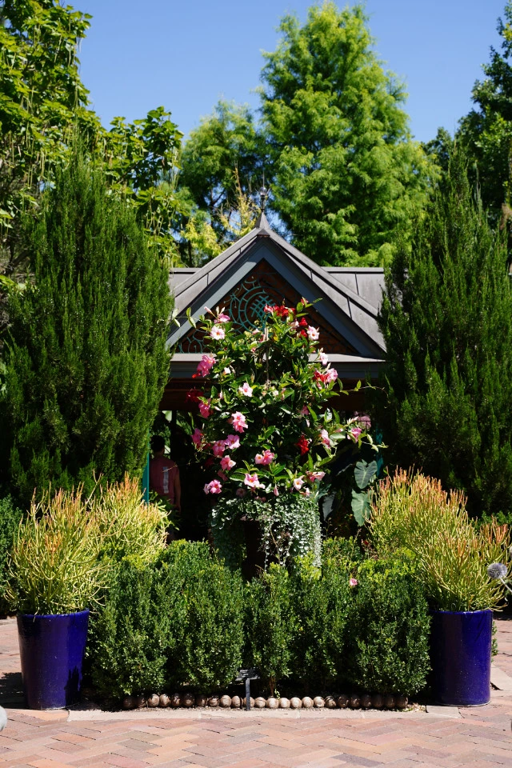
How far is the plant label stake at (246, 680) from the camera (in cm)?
569.1
